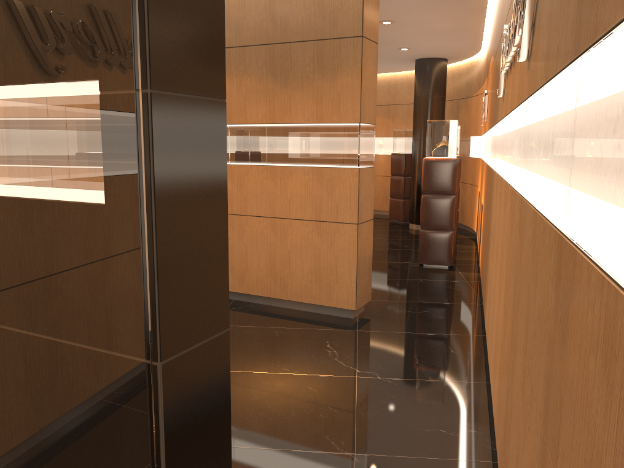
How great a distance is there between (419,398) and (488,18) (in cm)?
570

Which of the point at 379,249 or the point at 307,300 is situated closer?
the point at 307,300

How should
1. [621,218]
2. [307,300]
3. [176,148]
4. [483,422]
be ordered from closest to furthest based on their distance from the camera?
[621,218]
[176,148]
[483,422]
[307,300]

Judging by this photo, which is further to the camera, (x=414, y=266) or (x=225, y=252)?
(x=414, y=266)

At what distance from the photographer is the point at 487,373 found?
4028mm

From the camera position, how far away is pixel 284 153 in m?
5.29

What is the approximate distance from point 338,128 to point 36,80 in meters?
3.89

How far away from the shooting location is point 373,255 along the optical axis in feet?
27.2

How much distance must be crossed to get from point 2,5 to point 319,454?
100 inches

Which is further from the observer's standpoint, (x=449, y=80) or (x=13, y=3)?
(x=449, y=80)

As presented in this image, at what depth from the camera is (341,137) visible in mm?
5001

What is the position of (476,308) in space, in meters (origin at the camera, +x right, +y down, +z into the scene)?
(1.71, 0.77, 5.65)

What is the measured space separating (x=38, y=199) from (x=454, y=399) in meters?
3.04

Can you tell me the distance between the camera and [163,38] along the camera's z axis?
169 centimetres

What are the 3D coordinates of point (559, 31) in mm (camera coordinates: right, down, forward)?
(679, -556, 1497)

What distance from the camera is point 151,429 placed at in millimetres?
1821

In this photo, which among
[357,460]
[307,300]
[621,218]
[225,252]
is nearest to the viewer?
[621,218]

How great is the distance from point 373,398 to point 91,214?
2615 millimetres

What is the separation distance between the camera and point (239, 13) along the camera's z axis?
5290 millimetres

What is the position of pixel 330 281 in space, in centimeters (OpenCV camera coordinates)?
(17, 46, 525)

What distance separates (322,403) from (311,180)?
2311 millimetres

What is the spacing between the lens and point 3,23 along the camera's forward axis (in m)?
1.16

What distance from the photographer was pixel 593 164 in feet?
3.36
